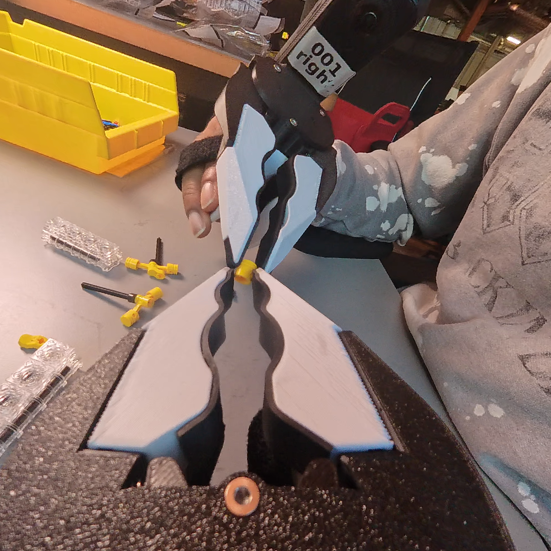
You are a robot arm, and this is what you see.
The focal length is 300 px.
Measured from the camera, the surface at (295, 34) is 0.221 m away.
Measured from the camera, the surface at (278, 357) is 0.098 m away.
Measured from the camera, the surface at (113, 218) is 0.318 m away.
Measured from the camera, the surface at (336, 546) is 0.043 m away.
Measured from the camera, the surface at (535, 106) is 0.294 m away.
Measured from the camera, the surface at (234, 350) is 0.233 m away.
